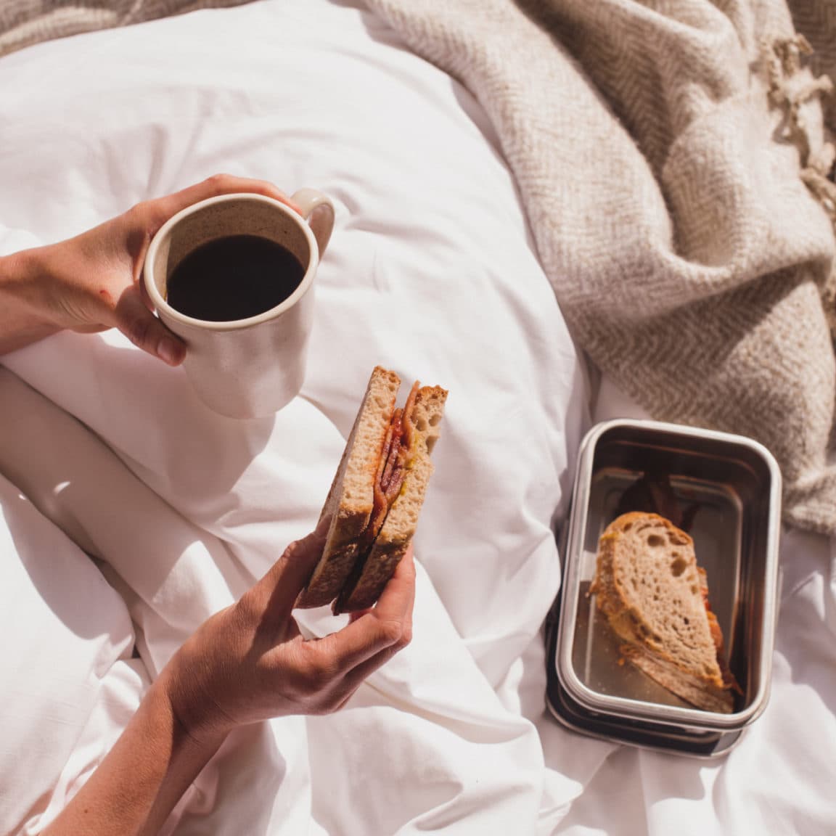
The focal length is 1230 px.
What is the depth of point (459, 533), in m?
0.717
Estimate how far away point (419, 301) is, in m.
0.723
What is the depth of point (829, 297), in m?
0.796
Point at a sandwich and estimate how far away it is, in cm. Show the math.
Position in the image: (376, 493)
Edge pixels: (336, 614), (416, 381)
Size in pixels = sqrt((416 - 336)**2 + (614 - 381)**2) = 246 px
Actual size ~ 11.2 cm
Distance = focal length * actual size / size in pixels = 1230 * 11.2 / 246 = 56.0 cm
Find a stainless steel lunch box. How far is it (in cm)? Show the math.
Position in the image: (720, 548)
Edge pixels: (639, 743), (694, 429)
Size in pixels = sqrt((694 - 639)**2 + (743 - 429)**2) = 319 px
Actual size ~ 20.1 cm
Distance = focal length * actual size / size in pixels = 1230 * 20.1 / 319 = 77.5 cm
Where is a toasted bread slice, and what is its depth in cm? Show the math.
Position in the image: (353, 490)
Edge pixels: (319, 605), (386, 369)
Size in pixels = sqrt((386 - 319)**2 + (605 - 369)**2) = 245 px
Actual size ~ 11.1 cm
Distance = focal length * actual size / size in pixels = 1230 * 11.1 / 245 = 55.7 cm
